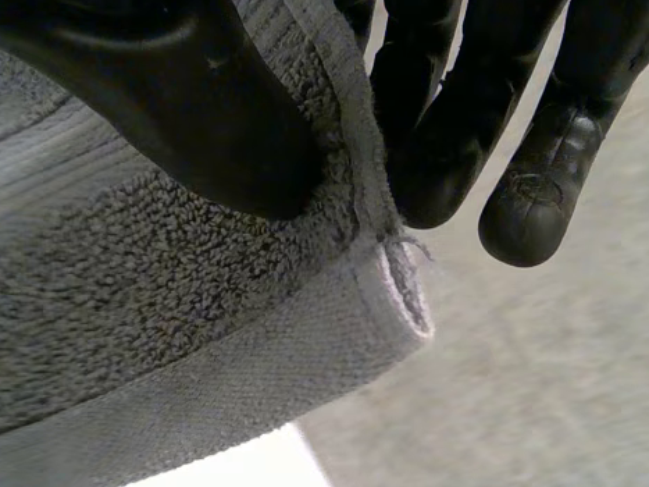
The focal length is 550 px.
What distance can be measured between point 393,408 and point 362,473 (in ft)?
0.330

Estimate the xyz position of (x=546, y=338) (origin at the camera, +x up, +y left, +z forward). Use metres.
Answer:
(-0.109, -0.254, 0.609)

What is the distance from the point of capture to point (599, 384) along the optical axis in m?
0.593

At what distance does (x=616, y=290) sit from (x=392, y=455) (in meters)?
0.333

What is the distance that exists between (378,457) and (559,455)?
217 mm

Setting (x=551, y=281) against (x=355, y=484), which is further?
(x=355, y=484)

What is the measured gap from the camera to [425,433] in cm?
66.1

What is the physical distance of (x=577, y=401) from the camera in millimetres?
601

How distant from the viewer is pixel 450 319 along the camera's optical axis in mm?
644

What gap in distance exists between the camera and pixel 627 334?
58.1cm

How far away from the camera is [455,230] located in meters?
0.637

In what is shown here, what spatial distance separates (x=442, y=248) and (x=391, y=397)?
0.645 feet

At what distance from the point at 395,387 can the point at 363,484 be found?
0.139 meters

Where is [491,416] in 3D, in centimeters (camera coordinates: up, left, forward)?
(-20.6, -19.9, 63.4)

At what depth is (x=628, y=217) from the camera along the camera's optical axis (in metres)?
0.576

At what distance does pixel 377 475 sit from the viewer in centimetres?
68.4

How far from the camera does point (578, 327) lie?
23.53 inches

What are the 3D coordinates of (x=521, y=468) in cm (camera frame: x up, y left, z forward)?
(-26.6, -23.4, 62.5)

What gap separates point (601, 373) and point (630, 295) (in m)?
0.093
